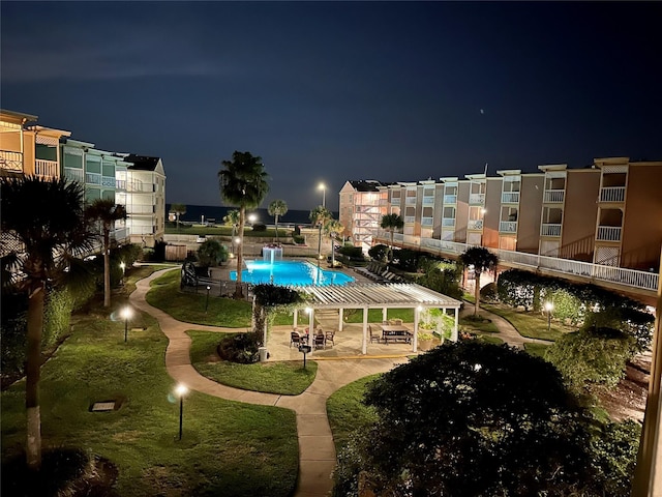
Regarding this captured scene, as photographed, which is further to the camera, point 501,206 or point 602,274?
point 501,206

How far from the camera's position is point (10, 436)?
1116 cm

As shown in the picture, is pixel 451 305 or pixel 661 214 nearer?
pixel 451 305

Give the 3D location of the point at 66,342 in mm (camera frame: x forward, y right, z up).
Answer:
(19000, -11353, -4021)

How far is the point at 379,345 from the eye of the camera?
2142 cm

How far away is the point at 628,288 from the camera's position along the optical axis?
75.7 feet

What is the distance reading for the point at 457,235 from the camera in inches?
1758

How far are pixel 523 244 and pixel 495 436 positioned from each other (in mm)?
33356

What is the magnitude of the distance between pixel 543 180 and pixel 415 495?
34088mm

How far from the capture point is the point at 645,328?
20.9 meters

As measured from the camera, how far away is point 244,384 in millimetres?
15852

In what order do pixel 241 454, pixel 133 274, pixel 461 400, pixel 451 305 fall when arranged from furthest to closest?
pixel 133 274
pixel 451 305
pixel 241 454
pixel 461 400

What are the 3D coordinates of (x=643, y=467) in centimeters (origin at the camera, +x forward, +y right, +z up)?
(342, 242, -169)

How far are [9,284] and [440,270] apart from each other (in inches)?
1124

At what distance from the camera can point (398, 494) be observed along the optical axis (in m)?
6.01

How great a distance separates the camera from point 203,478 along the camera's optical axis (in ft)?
33.2

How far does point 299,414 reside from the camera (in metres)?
13.9

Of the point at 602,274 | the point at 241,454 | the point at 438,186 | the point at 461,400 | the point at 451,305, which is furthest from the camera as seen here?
the point at 438,186

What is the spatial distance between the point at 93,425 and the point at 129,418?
0.93 meters

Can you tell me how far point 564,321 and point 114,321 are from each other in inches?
1017

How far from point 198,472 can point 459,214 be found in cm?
3882

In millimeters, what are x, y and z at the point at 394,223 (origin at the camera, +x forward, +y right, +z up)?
(49250, 7084, 2822)

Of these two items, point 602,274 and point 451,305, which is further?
point 602,274
